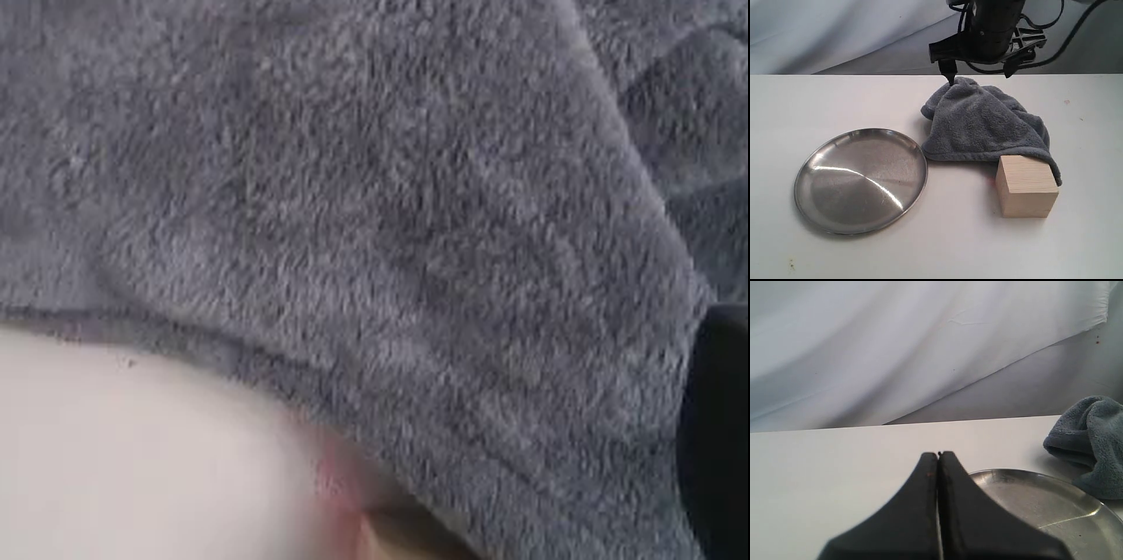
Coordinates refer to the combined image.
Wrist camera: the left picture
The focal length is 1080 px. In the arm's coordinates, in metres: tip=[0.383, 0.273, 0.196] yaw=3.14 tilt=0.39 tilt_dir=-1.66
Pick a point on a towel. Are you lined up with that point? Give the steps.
Towel: pixel (318, 26)
Where the gripper would land: (243, 293)
Gap right in the picture ≈ 0.014 m
Gap up in the picture ≈ 0.062 m
Picture right, in the arm's axes = (cos(yaw), sin(yaw)) = (cos(3.14), sin(3.14)) = (-1.000, 0.002)
Picture up, in the arm's axes = (-sin(yaw), cos(yaw)) = (-0.002, -1.000)
Move = gap right × picture right + gap up × picture up = 0.014 × (-1.000, 0.002) + 0.062 × (-0.002, -1.000) = (-0.014, -0.062) m
Target = tip + move = (0.383, 0.273) + (-0.014, -0.062) = (0.369, 0.211) m
Distance to move = √((-0.014)² + (-0.062)²) = 0.064 m
Lined up (within 0.02 m)? 0.064 ≥ 0.02, so no
